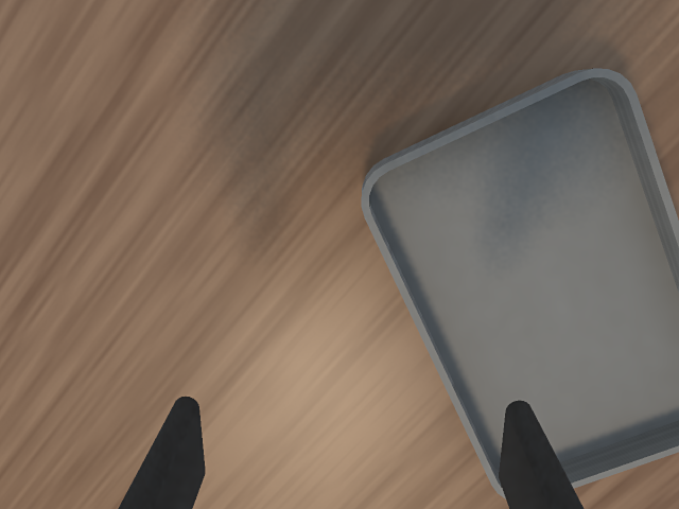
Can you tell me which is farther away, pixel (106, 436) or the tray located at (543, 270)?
pixel (106, 436)
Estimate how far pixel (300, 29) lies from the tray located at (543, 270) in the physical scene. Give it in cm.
10.7 centimeters
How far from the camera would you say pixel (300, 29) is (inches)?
6.6 inches
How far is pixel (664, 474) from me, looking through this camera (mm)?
202 millimeters
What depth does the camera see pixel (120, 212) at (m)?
0.185 meters
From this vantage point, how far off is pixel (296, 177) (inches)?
7.0 inches
